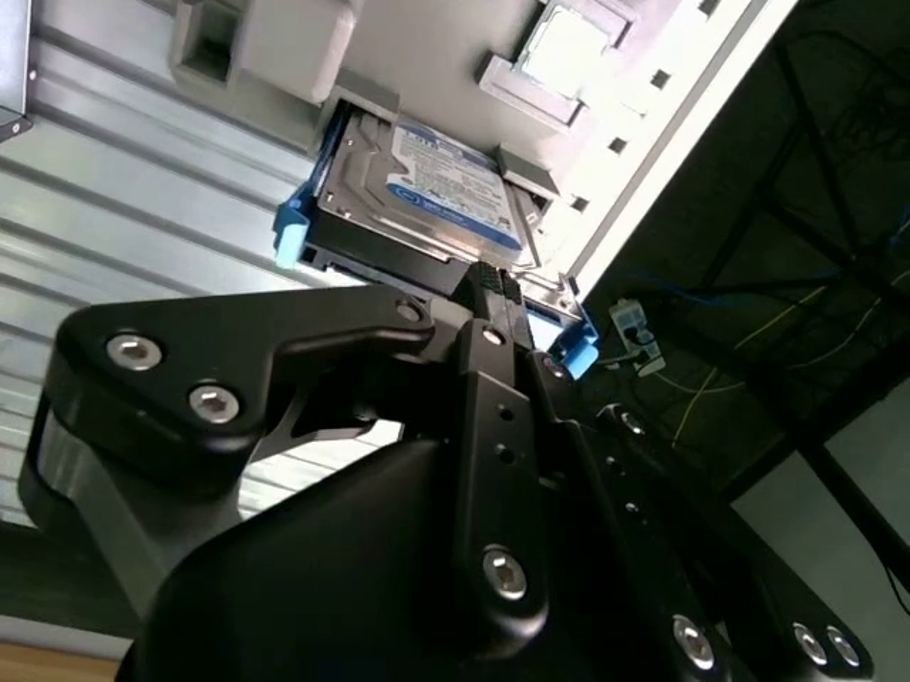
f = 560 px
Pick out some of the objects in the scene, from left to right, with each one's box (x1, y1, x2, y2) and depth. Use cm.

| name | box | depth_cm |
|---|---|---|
| silver hard drive | [318, 112, 540, 271] | 22.1 |
| white power strip | [610, 300, 665, 377] | 136.9 |

